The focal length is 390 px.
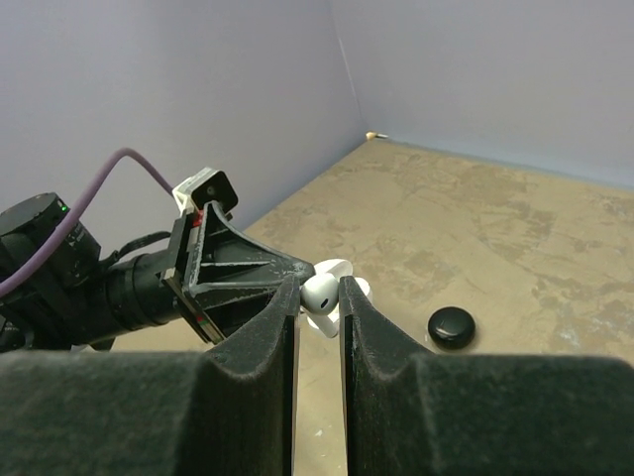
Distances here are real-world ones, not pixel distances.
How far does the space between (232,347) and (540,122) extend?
2.022ft

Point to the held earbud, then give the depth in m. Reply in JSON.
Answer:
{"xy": [319, 295], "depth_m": 0.141}

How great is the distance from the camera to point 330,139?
2.754ft

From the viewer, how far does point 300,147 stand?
2.628 feet

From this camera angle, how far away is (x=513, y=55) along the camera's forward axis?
531mm

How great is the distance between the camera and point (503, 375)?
34mm

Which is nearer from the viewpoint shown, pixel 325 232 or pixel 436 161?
pixel 325 232

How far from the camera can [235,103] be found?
69.2cm

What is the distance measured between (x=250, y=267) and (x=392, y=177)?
0.484 meters

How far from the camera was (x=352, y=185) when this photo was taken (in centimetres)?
72.5

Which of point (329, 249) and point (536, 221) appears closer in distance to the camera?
point (536, 221)

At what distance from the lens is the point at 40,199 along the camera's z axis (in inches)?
10.64

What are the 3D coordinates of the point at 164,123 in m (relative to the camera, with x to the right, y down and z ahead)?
(-0.259, -0.195, 0.631)

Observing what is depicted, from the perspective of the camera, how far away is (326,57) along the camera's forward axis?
774 millimetres

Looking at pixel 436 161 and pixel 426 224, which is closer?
pixel 426 224

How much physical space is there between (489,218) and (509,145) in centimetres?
16.5

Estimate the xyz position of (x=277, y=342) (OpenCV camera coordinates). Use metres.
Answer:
(-0.010, 0.022, 0.085)

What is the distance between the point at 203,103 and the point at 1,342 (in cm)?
49.5
